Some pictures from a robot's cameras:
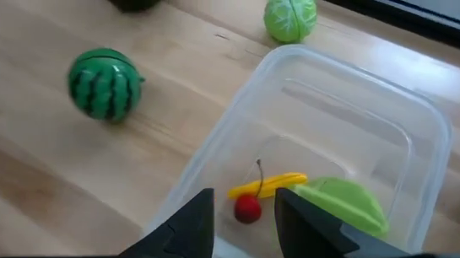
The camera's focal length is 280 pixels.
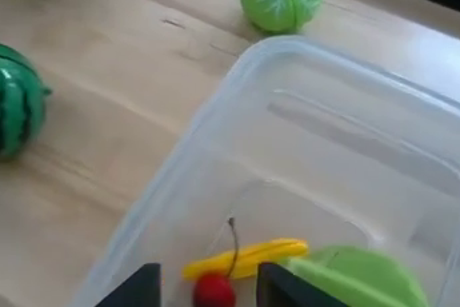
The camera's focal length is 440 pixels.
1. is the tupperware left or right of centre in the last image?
right
